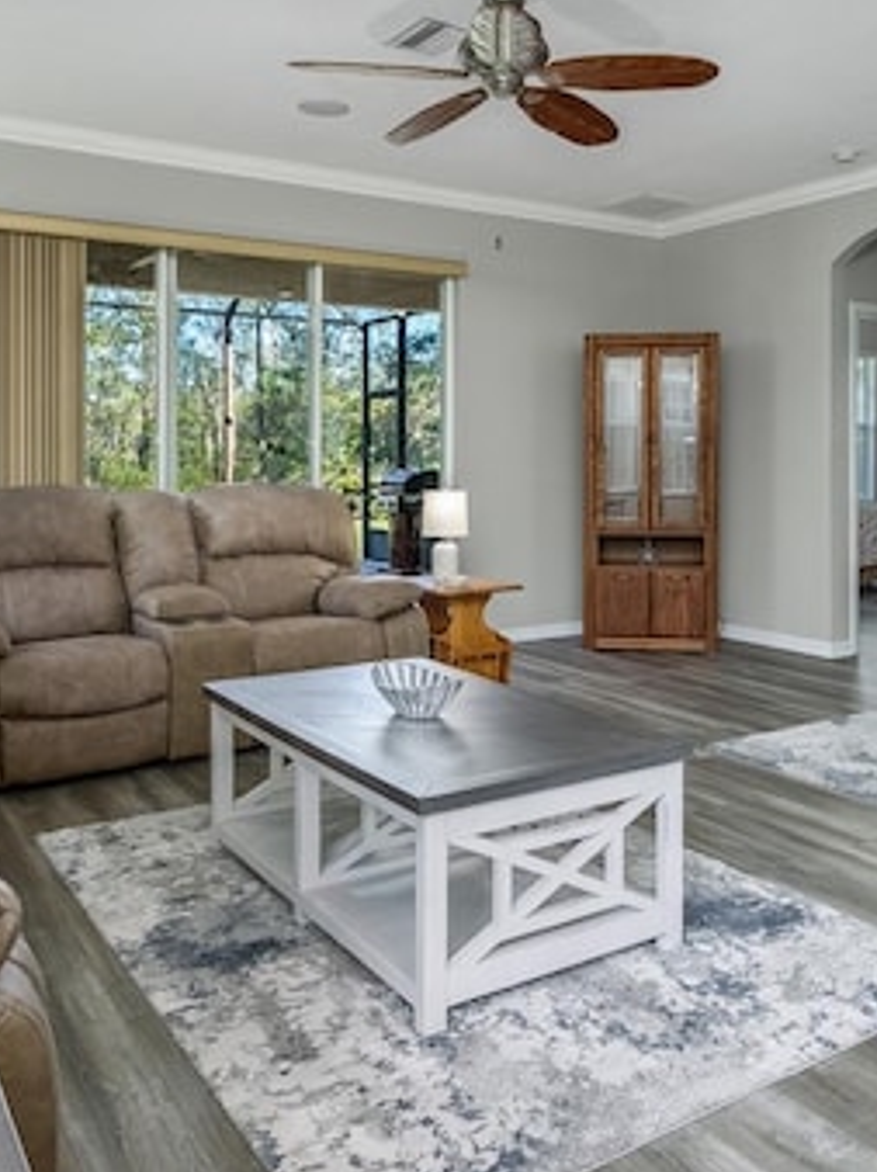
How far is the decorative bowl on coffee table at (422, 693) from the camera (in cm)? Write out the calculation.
Edge pixels: (371, 680), (463, 680)
Real size ~ 24.7 cm
Size in the image = 463 - 371 = 92 px
Focal length ~ 1090 px
Depth = focal length * real size / size in the image = 1090 * 24.7 / 92 = 292.6 cm
